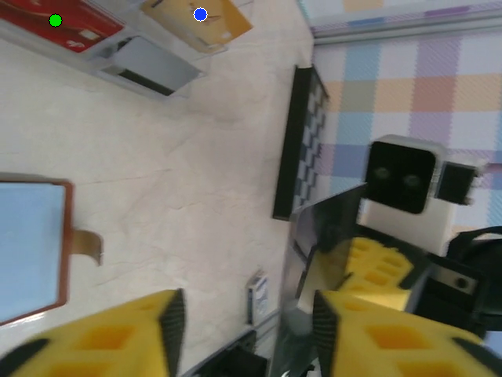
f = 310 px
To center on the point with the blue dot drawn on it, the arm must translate left.
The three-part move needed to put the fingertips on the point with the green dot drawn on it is thirteen centimetres to the left, eight centimetres up and seventeen centimetres forward.
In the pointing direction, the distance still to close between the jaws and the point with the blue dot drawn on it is twenty-four centimetres.
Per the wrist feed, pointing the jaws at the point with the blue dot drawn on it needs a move up.
